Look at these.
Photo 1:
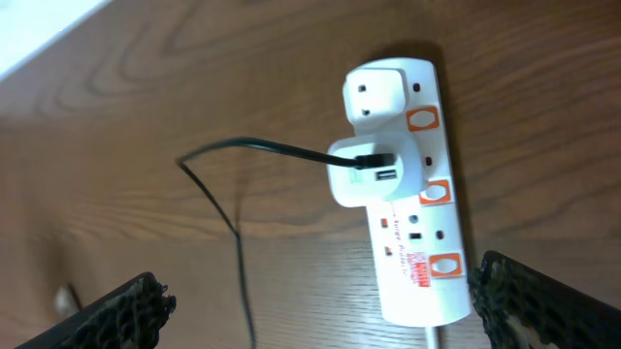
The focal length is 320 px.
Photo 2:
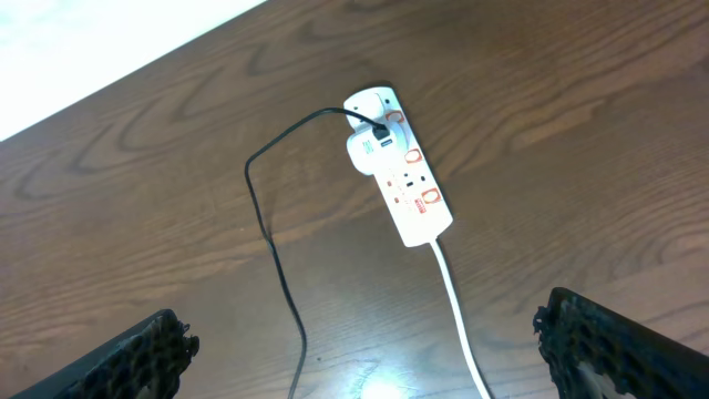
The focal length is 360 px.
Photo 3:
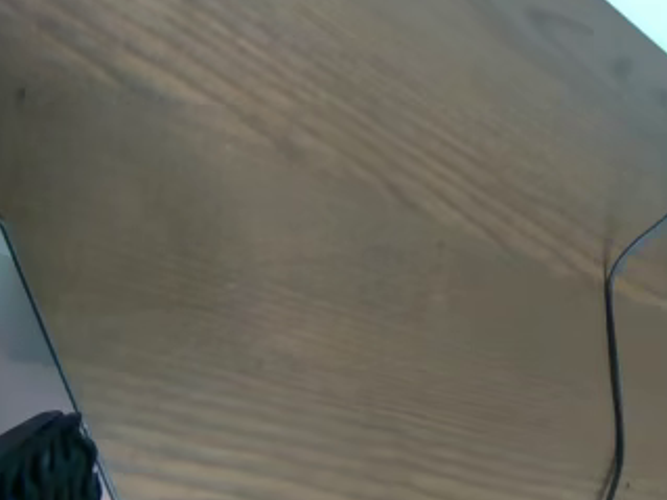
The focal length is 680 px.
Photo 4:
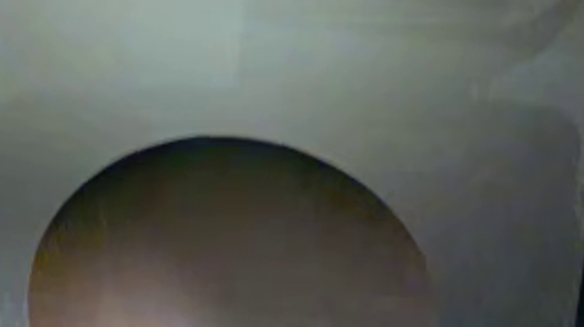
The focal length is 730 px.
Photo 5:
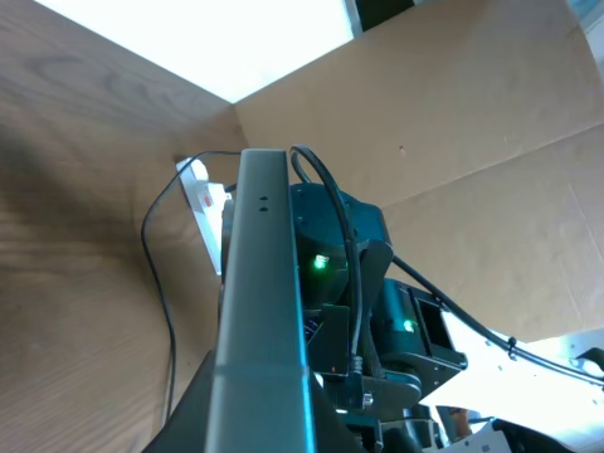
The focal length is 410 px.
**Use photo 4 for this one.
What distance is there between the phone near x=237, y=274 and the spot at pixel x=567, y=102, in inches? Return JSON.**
{"estimate_in": 1.5}

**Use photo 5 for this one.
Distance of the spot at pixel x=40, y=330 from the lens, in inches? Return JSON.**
{"estimate_in": 13.5}

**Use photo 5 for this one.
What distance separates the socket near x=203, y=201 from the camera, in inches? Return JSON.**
{"estimate_in": 26.5}

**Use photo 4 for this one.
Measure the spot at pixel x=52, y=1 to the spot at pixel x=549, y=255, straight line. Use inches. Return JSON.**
{"estimate_in": 2.3}

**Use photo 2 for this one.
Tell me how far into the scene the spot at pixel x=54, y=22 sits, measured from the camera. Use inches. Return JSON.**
{"estimate_in": 17.7}

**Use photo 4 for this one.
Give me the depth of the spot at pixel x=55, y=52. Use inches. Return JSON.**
{"estimate_in": 2.9}

